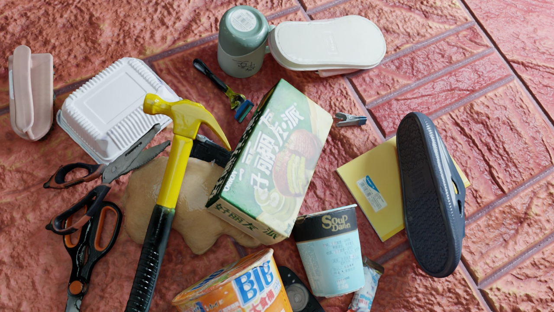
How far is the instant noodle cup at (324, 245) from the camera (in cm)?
59.5
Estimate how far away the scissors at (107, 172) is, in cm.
58.0
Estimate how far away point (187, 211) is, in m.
0.56
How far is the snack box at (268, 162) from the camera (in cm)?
60.6
